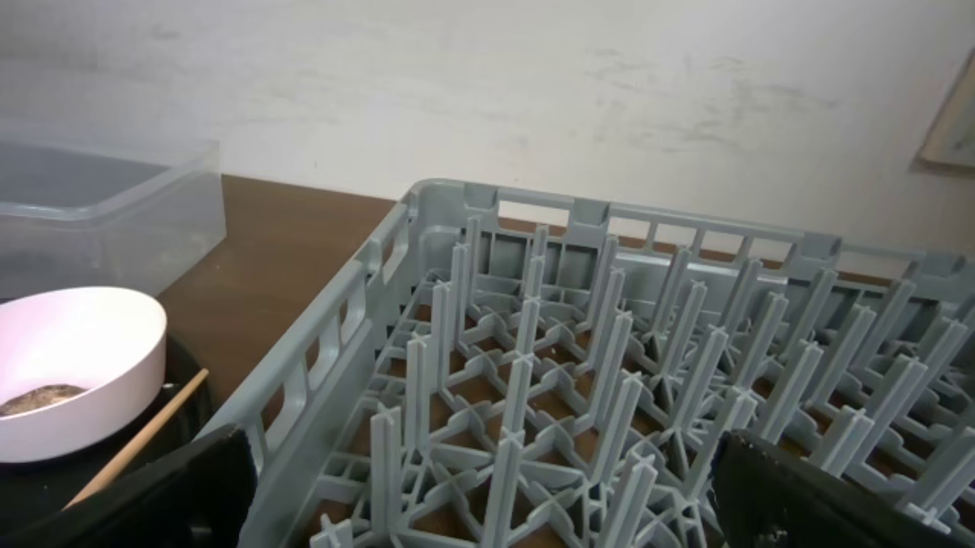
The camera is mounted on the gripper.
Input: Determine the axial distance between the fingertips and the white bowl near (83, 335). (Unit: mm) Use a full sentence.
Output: Depth-wise, along the approach, the white bowl near (83, 335) lies in front of the fingers by 202 millimeters.
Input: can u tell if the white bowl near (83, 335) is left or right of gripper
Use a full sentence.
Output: The white bowl near (83, 335) is positioned to the gripper's left.
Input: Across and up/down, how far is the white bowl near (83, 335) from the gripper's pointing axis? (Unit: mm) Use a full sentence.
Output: In the gripper's frame, pointing the fingers straight at the white bowl near (83, 335) calls for a shift of 265 millimeters left and 100 millimeters down.
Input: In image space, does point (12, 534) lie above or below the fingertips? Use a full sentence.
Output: In the image, point (12, 534) is below the fingertips.
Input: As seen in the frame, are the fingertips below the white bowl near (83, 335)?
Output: Yes.
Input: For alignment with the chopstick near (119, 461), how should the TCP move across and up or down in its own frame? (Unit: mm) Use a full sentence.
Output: To line the gripper up with the chopstick near (119, 461) in its own frame, it should move 187 millimeters left and 121 millimeters down.
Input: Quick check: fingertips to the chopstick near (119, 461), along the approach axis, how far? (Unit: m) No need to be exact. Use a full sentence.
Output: The forward distance from the fingertips along the gripper's axis to the chopstick near (119, 461) is 0.11 meters.
